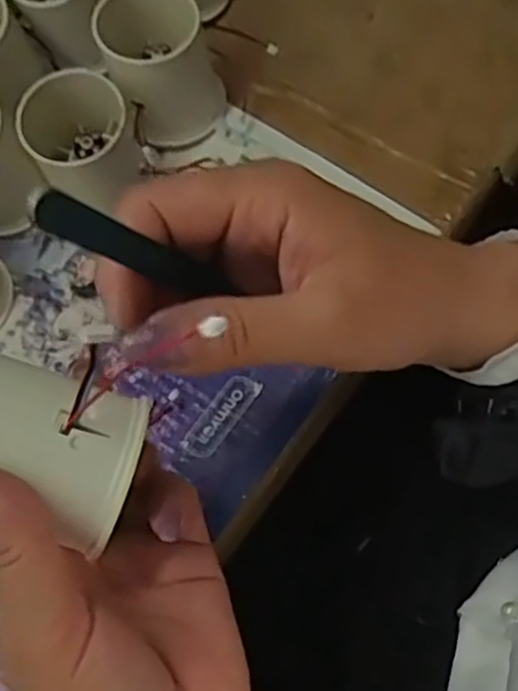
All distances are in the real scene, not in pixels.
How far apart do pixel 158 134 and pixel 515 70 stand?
0.19 meters

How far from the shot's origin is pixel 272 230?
227 mm

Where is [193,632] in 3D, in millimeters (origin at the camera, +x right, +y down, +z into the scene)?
(-22, 96, 228)

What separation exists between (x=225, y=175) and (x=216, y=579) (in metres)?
0.13

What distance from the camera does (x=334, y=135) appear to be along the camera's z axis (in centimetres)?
41.1

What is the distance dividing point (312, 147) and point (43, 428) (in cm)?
24.8

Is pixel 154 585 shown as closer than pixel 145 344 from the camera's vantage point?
No

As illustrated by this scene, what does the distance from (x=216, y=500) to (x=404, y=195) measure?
18.6 cm

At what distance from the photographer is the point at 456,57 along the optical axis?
419 mm

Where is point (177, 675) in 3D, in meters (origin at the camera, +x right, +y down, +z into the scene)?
(-0.026, 0.105, 0.215)

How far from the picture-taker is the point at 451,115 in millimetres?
405

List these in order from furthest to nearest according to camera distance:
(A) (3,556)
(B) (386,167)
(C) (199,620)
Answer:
(B) (386,167) > (C) (199,620) > (A) (3,556)

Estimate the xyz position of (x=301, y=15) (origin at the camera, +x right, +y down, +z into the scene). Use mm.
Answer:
(29, -176, 447)

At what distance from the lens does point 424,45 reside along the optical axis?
426 mm

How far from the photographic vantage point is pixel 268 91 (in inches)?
16.90

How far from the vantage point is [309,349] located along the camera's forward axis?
0.22 metres

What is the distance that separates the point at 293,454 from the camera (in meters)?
0.35

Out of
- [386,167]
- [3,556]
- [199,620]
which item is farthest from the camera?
[386,167]

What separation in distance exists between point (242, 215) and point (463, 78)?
0.795 feet

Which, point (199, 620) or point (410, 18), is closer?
point (199, 620)

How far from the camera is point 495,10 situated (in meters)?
0.43

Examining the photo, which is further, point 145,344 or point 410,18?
point 410,18
